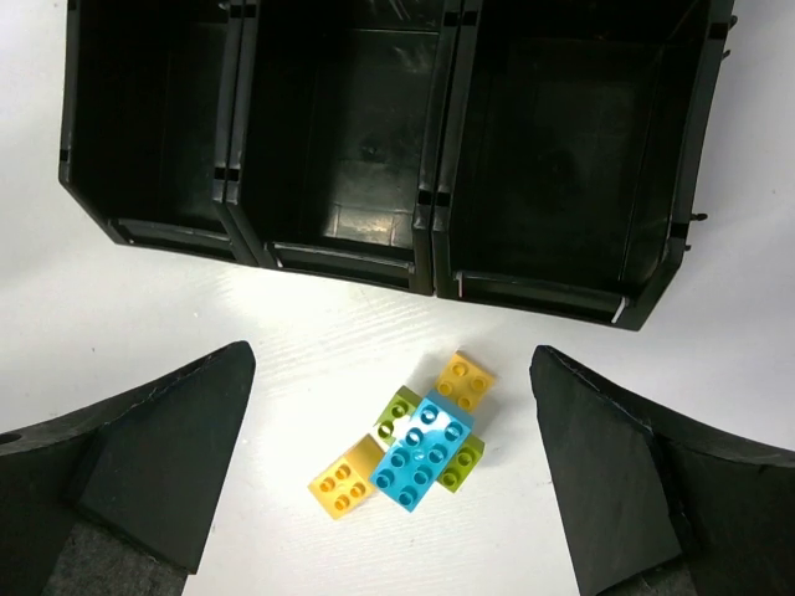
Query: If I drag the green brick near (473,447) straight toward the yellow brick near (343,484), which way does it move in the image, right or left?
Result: left
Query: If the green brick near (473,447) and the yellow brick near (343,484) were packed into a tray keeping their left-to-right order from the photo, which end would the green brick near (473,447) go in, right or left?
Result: right
